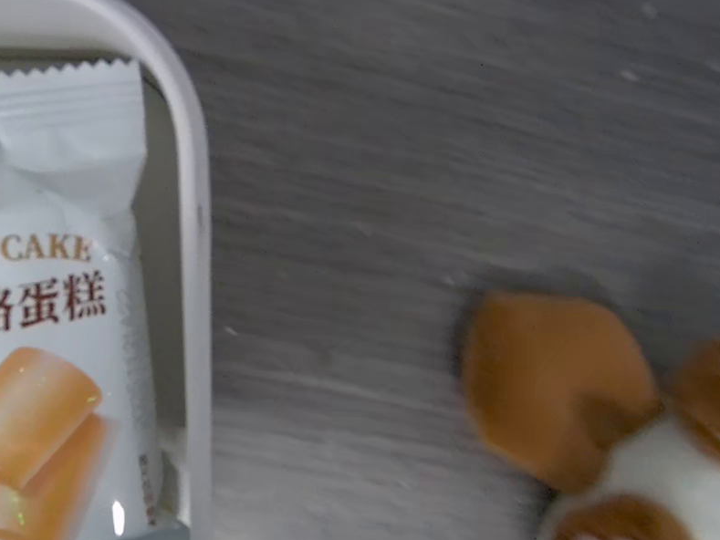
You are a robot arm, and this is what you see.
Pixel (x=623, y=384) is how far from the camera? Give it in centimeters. 15.5 cm.
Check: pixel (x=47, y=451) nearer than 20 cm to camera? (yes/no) yes
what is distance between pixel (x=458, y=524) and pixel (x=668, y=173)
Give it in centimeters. roughly 9.1 cm
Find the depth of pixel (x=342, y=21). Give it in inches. It's about 5.4 in away.
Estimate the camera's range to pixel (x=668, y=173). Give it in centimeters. Looks like 16.4 cm.
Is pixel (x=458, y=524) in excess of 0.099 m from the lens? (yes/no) yes
